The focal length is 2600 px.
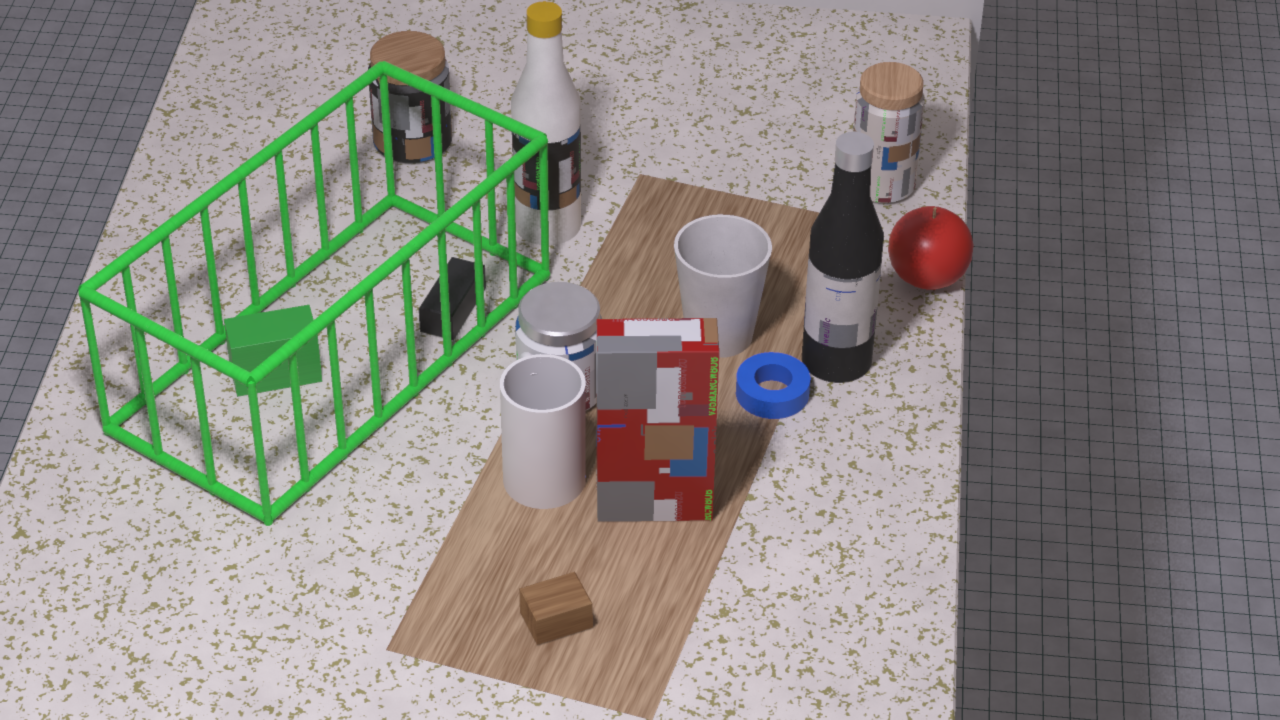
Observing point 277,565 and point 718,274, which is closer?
point 277,565

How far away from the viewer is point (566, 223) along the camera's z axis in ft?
7.573

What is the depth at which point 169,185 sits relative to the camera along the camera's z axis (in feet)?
7.791

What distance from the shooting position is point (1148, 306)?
11.700ft

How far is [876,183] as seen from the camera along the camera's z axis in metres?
2.345

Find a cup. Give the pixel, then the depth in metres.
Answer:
[723,275], 2.136 metres

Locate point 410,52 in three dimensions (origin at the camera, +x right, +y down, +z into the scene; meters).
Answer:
(-0.207, -0.278, 2.353)

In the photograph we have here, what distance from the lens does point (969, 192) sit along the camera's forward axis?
12.288ft

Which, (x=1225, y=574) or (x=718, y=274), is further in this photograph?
(x=1225, y=574)

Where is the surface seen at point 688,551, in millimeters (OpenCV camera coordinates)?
(38, 150, 2044)

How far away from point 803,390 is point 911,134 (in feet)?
0.973

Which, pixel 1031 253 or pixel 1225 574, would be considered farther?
pixel 1031 253

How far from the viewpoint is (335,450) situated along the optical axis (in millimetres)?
2106

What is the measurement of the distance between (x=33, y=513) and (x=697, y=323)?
555mm

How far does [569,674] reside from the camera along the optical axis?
1.950 m

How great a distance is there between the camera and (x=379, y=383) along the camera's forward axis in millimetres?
2112

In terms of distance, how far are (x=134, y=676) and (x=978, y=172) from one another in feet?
6.869

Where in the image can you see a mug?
[543,430]

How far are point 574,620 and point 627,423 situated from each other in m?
0.156
